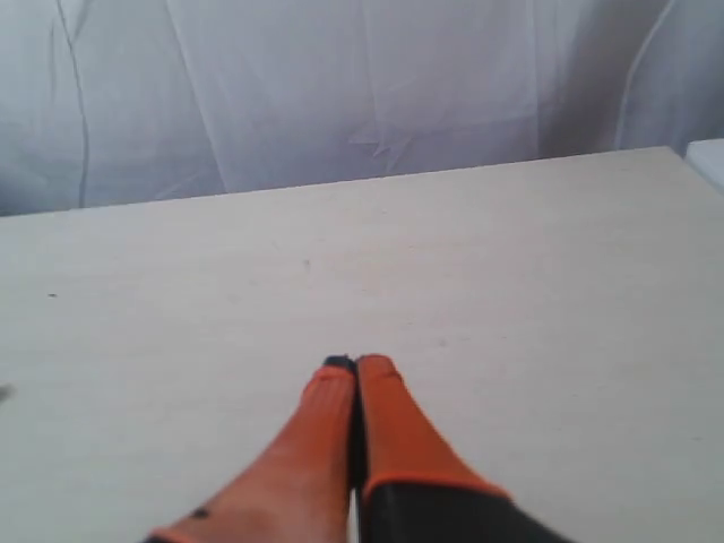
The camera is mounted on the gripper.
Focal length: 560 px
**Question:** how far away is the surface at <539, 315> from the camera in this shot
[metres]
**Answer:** 0.483 metres.

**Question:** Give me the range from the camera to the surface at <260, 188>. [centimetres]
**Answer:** 84.7 centimetres.

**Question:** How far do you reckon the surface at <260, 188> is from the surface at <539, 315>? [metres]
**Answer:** 0.498 metres.

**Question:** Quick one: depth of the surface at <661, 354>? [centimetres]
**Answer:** 43.2 centimetres.

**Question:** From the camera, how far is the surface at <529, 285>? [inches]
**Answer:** 20.4 inches.

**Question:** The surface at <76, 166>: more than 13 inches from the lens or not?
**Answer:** Yep.

